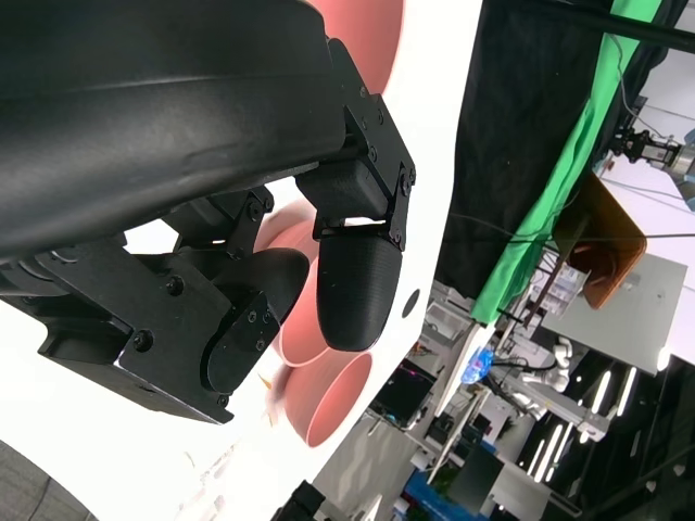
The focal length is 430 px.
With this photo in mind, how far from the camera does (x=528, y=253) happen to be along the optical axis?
3.526 ft

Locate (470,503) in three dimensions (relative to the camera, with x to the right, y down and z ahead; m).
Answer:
(0.968, 2.002, 3.525)

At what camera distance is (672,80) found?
1706 millimetres

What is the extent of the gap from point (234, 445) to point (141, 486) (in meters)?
0.111

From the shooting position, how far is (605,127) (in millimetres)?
1036

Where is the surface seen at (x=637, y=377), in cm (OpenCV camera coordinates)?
(288.3, 118.0, 432.1)

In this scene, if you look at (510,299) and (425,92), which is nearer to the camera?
(425,92)

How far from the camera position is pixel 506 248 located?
1.032 m

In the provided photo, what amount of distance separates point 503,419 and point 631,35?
4.324 metres

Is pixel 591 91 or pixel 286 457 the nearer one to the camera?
pixel 286 457

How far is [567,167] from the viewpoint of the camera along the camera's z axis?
85.0 centimetres

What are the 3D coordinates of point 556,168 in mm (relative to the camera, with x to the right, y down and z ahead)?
(403, -183, 850)

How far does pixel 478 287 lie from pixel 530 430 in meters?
3.915

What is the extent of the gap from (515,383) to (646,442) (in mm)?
2159

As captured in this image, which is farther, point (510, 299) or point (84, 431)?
point (510, 299)

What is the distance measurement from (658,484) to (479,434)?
4.877ft

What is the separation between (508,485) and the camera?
14.149 ft

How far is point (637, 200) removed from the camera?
77.28 inches

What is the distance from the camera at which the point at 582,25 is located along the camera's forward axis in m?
0.655

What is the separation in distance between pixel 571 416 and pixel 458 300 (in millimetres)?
2115

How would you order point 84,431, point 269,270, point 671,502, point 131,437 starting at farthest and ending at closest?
point 671,502 > point 131,437 > point 84,431 > point 269,270

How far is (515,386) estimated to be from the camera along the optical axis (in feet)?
10.060

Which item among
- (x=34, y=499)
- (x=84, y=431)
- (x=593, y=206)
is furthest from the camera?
(x=593, y=206)
